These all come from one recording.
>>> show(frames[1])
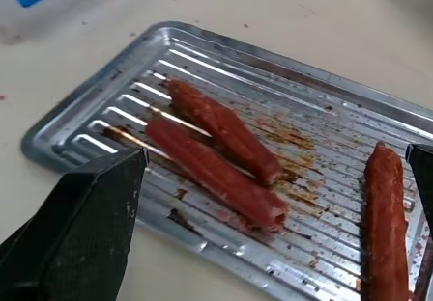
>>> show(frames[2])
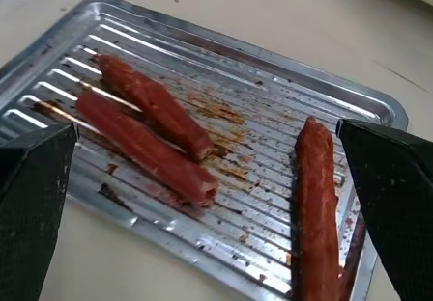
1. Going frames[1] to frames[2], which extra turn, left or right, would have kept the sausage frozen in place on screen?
Left.
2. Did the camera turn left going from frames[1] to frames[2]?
No.
